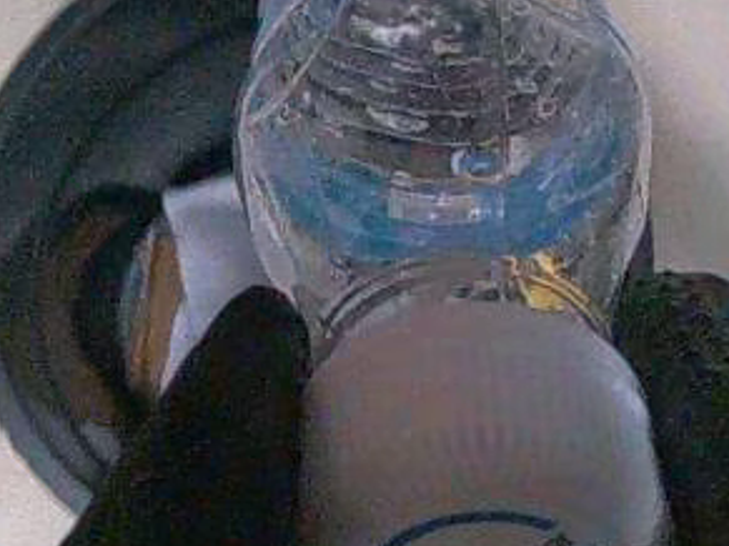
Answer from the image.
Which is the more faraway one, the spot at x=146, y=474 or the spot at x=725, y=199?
the spot at x=725, y=199
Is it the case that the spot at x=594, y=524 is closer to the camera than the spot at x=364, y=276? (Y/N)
Y
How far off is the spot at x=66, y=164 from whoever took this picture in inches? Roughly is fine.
about 17 inches
